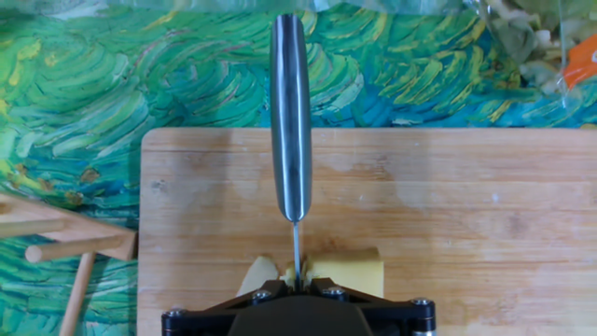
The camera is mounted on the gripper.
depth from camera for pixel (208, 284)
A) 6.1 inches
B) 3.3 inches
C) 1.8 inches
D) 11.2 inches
D) 11.2 inches

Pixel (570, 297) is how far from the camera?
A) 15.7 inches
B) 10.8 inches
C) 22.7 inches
B) 10.8 inches

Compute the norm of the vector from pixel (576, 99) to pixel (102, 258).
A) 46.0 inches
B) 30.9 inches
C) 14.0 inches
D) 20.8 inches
C) 14.0 inches

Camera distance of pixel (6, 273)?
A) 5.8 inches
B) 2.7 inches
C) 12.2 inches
C) 12.2 inches

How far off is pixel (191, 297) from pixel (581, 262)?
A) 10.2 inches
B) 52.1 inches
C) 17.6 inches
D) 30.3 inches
A) 10.2 inches

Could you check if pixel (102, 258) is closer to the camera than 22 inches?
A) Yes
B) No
A) Yes

